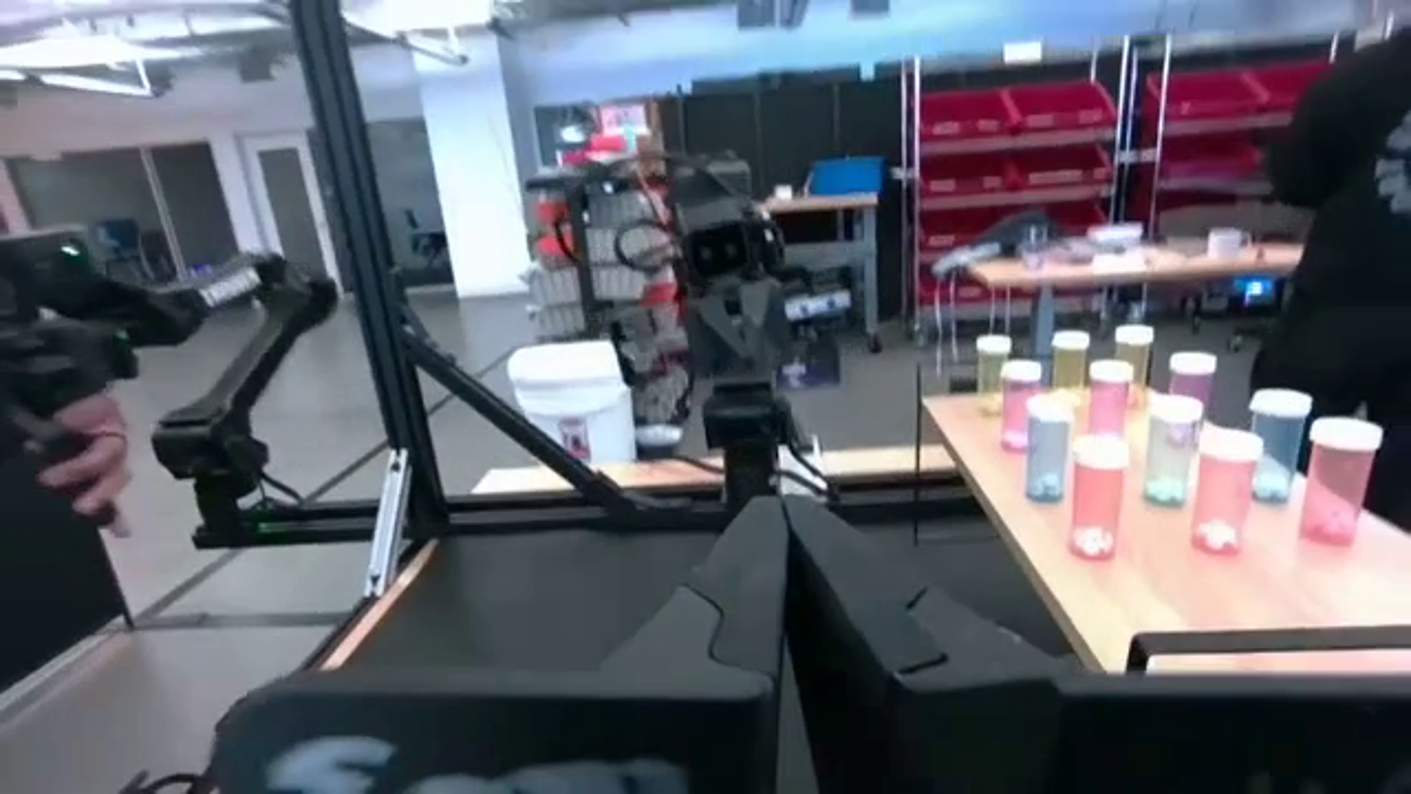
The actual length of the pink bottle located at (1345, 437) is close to 67 millimeters.
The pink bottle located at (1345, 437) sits 357 millimeters from the camera.
